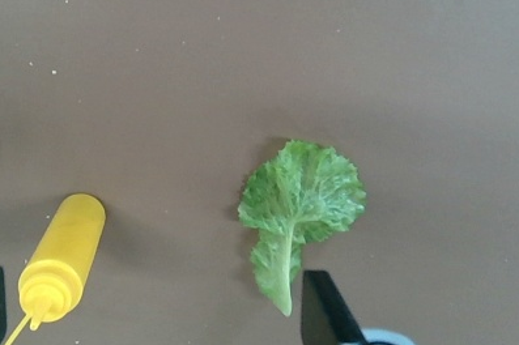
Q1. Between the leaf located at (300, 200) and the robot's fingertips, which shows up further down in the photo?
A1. The robot's fingertips

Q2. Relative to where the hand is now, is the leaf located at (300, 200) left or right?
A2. Right

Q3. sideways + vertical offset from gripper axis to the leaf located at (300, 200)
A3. 11.9 cm to the right / 7.8 cm down

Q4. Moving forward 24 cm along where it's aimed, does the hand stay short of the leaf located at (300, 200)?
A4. Yes

